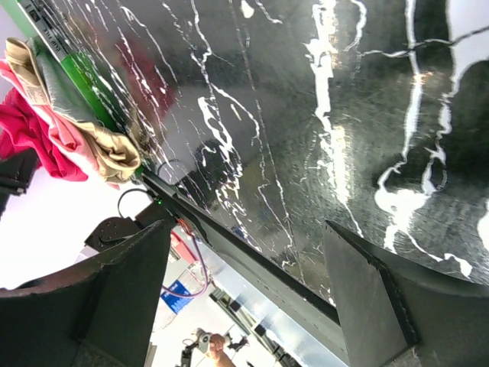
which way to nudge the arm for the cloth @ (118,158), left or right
Left
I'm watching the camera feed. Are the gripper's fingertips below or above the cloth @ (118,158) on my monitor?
Below
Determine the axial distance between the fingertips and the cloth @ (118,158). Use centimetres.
26.7 cm
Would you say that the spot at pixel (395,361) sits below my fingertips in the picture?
Yes
